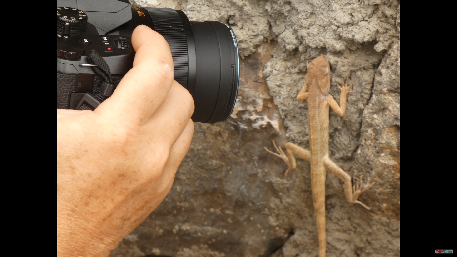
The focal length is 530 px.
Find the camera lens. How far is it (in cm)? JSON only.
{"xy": [197, 58], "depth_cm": 39.9}
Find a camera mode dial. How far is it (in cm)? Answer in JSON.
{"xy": [71, 20], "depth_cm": 35.5}
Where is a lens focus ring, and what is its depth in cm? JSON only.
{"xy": [173, 38], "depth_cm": 39.6}
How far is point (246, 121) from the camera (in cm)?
55.1
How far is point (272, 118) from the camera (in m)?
0.545
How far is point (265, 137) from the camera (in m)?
0.558
